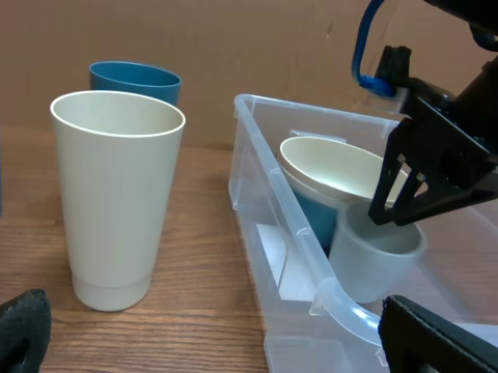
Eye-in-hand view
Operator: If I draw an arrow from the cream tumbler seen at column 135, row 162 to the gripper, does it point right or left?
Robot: Right.
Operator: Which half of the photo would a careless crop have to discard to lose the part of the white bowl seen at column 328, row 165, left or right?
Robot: Right.
